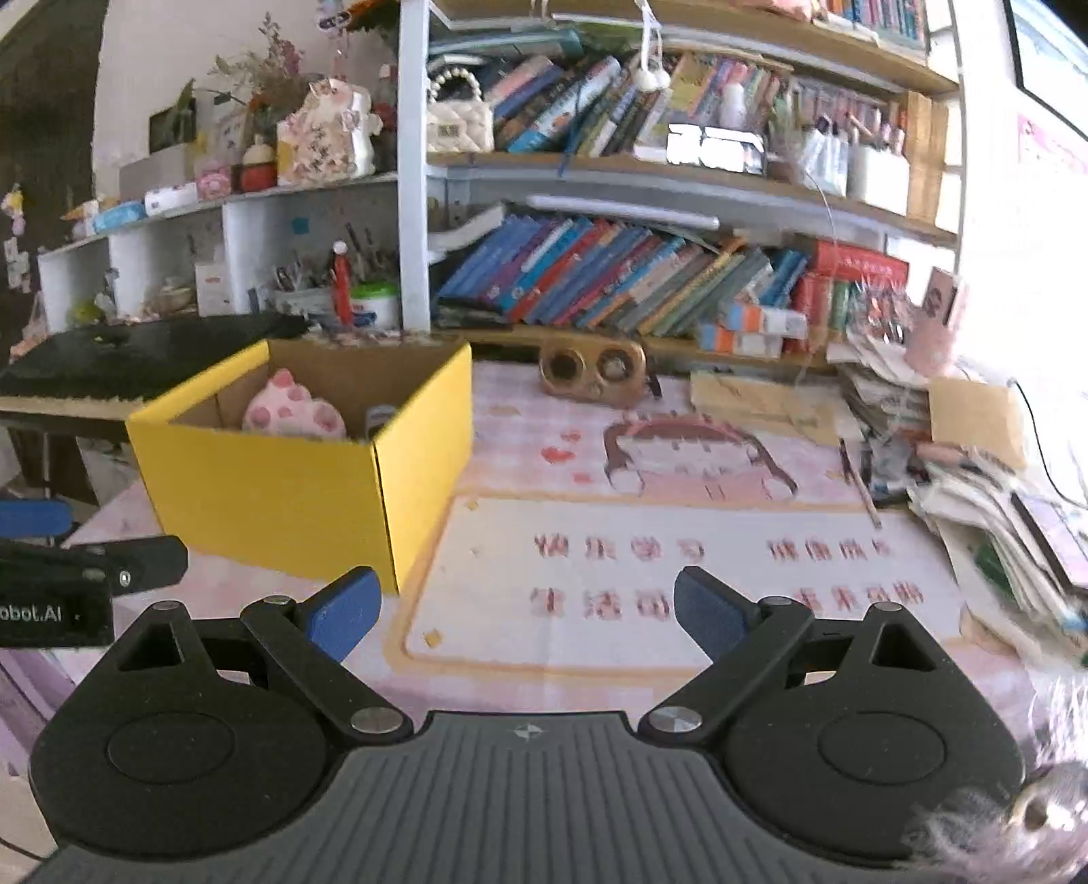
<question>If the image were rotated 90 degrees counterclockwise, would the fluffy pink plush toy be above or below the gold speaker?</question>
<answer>Below.</answer>
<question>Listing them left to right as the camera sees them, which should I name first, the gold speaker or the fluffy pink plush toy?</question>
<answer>The fluffy pink plush toy.</answer>
